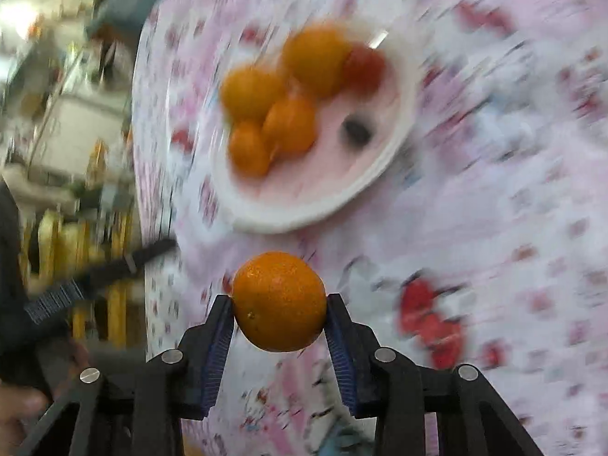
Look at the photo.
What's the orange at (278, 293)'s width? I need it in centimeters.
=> 3.7 cm
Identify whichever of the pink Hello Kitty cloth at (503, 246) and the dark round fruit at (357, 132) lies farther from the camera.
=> the dark round fruit
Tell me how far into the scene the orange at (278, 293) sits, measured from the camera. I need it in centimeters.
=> 10.5 cm
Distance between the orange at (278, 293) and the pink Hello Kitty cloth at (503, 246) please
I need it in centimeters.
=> 11.6 cm
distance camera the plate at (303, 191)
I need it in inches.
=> 8.4 in
